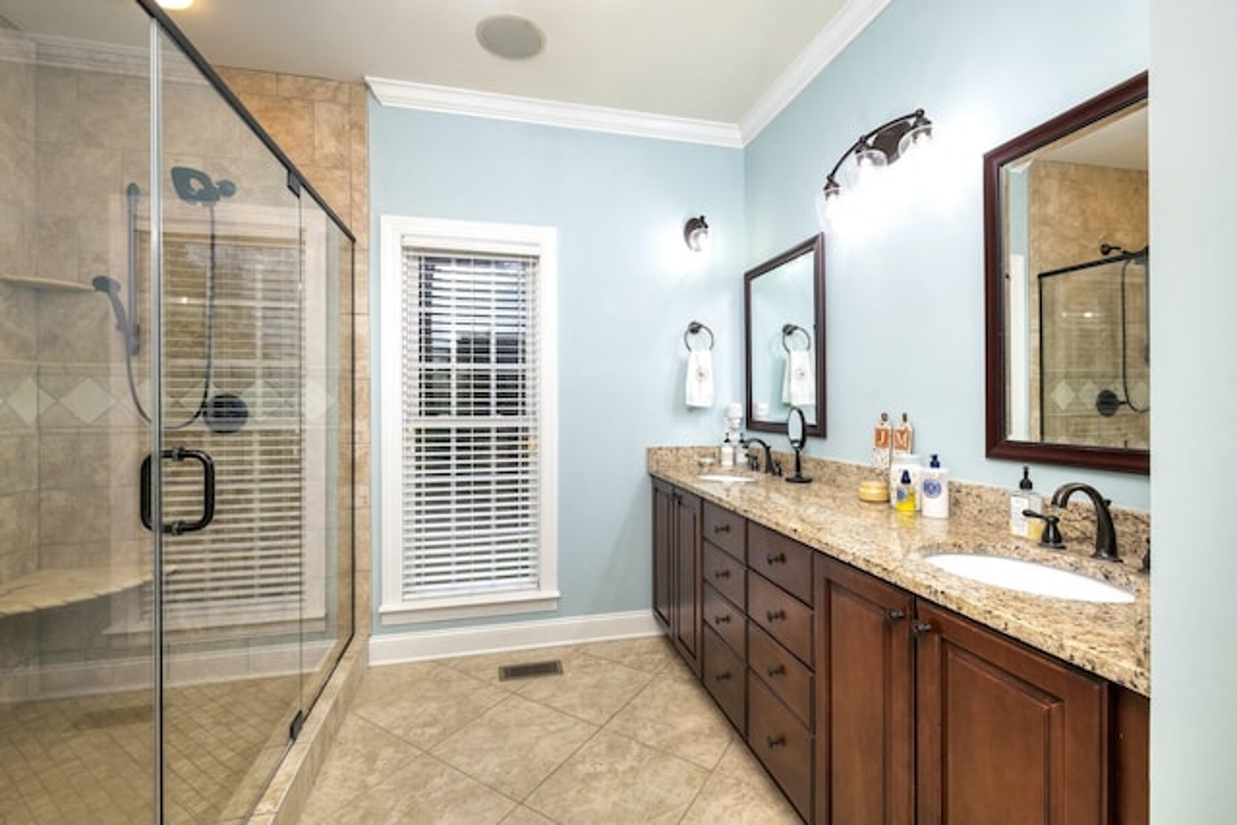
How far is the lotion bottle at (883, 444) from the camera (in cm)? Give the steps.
Edges: (884, 412), (881, 469)
Actual size ~ 21.3 cm
Apparent size = sqrt((884 - 881)**2 + (469 - 412)**2) = 57 px
Focal length ~ 540 px
Distance = focal length * actual size / apparent size = 540 * 21.3 / 57 = 201.8 cm
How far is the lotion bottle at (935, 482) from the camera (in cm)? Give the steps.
Edges: (935, 453), (934, 518)
Actual size ~ 20.2 cm
Apparent size = sqrt((935 - 934)**2 + (518 - 453)**2) = 65 px
Distance = focal length * actual size / apparent size = 540 * 20.2 / 65 = 167.8 cm
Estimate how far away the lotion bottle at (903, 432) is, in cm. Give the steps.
Edges: (903, 412), (903, 455)
Actual size ~ 15.1 cm
Apparent size = 455 - 412 = 43 px
Distance = focal length * actual size / apparent size = 540 * 15.1 / 43 = 189.6 cm
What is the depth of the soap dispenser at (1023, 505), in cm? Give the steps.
Edges: (1026, 464), (1026, 540)
Actual size ~ 19.9 cm
Apparent size = 540 - 464 = 76 px
Distance = focal length * actual size / apparent size = 540 * 19.9 / 76 = 141.4 cm
